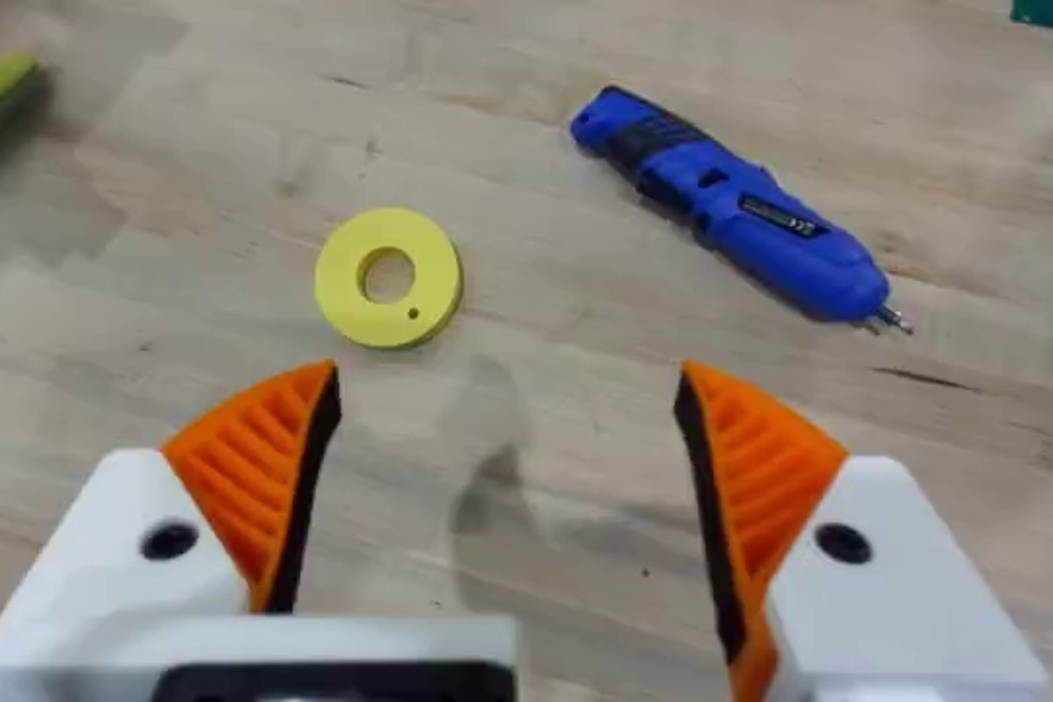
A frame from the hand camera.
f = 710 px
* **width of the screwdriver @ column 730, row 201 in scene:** 50 millimetres
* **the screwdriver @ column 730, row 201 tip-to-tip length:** 234 millimetres
